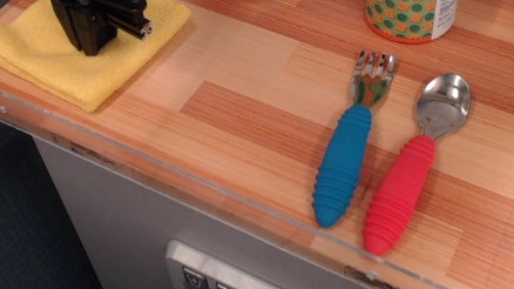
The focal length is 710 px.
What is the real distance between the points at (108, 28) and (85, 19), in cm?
3.3
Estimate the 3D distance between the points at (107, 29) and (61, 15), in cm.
3.2
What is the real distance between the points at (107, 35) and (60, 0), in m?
0.04
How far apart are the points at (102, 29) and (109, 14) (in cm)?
1.7
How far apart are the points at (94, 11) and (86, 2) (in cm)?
0.9
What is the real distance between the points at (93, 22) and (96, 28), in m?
0.006
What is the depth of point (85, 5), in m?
0.45
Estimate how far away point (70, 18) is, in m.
0.47
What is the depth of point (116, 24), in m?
0.46
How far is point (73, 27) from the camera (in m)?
0.48
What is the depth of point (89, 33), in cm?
46.5
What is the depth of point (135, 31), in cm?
45.0
